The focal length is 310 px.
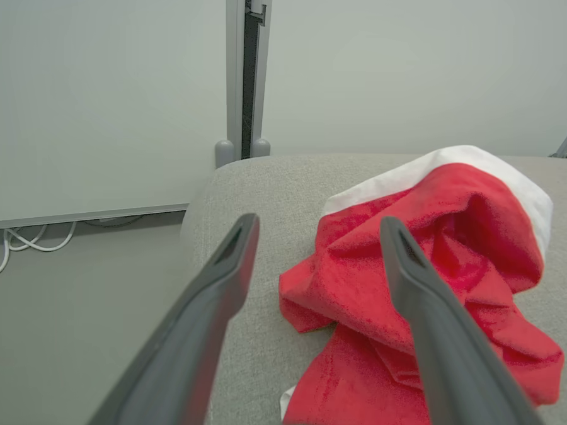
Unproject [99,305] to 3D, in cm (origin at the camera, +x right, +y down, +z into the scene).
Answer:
(-35.0, 17.8, 62.9)

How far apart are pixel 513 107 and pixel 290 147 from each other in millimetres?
652

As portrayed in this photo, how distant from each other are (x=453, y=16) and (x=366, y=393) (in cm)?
73.3

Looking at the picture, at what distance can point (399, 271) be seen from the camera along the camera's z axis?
78 millimetres

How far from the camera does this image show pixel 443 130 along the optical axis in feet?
2.588

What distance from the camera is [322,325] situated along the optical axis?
21.2cm

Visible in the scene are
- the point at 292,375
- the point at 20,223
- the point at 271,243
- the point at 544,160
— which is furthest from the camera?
the point at 20,223

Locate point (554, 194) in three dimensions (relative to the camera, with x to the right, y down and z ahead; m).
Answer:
(0.383, -0.025, 0.387)

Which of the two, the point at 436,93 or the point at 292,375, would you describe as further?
the point at 436,93

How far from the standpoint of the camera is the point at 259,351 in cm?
21.4

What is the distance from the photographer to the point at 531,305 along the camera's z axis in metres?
0.232

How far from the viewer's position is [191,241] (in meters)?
0.337

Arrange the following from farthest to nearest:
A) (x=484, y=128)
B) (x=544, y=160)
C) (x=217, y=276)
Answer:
(x=484, y=128) → (x=544, y=160) → (x=217, y=276)

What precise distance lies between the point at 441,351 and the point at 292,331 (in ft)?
0.563

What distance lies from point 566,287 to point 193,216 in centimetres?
39.0

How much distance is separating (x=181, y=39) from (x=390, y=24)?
39.7 cm

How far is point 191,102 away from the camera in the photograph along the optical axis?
0.609 metres

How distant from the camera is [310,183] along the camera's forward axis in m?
0.366

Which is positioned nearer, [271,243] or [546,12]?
[271,243]

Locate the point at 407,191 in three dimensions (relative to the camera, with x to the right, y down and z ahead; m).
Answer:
(0.077, -0.013, 0.185)

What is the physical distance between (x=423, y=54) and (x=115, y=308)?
822 mm

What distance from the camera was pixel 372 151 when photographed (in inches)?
31.03

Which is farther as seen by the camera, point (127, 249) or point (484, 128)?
point (484, 128)
